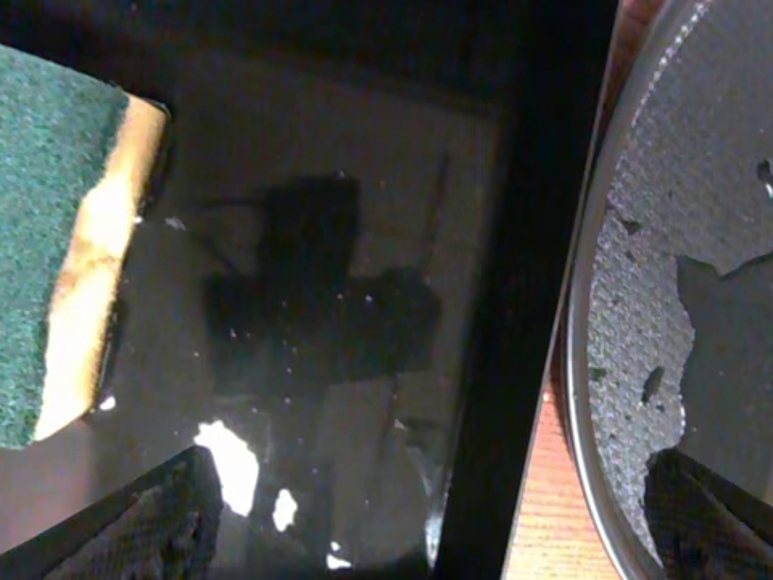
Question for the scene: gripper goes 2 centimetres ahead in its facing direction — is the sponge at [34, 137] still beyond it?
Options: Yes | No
Yes
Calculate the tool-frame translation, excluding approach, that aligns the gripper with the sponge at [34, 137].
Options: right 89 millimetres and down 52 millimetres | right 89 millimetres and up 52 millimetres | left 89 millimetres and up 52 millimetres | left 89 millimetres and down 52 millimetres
left 89 millimetres and up 52 millimetres
